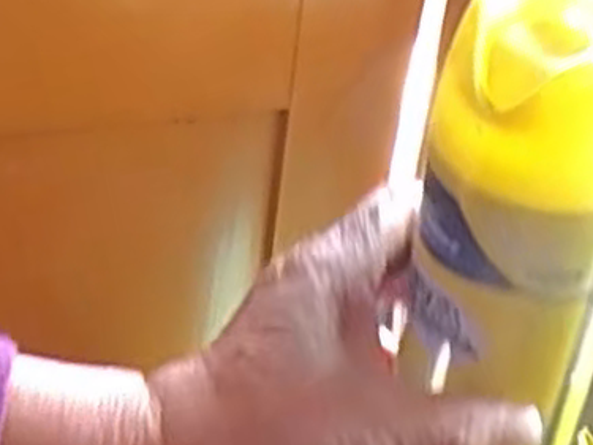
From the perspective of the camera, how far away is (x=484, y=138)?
0.297m

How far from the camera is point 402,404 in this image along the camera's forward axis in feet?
1.087

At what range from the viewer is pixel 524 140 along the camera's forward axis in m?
0.292

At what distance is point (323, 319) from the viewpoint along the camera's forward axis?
34.0 centimetres

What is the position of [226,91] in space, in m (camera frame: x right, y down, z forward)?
(-0.038, -0.072, 0.617)

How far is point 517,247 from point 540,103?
0.047 metres

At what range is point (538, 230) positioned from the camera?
30.8cm

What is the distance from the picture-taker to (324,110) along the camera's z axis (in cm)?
67.2

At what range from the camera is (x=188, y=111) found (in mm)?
616

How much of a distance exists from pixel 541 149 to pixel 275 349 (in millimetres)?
99

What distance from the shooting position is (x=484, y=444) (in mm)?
342

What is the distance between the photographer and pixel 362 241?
14.10 inches

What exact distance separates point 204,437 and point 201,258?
338 mm

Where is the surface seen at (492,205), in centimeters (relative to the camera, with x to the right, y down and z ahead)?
(5.4, -0.5, 31.0)

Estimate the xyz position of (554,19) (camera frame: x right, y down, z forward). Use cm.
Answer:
(6.9, -5.4, 30.4)
